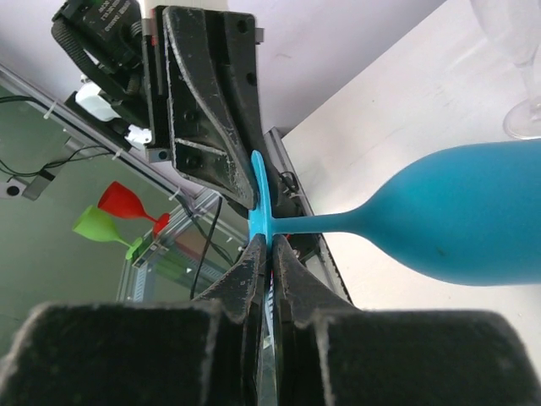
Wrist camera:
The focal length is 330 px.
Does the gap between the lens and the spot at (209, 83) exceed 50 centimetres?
no
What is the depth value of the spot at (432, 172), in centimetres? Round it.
16 centimetres
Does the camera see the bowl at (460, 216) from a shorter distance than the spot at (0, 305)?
yes
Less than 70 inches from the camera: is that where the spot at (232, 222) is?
yes
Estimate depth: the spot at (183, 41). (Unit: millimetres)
186 millimetres
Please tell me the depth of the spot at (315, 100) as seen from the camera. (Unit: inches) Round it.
31 inches
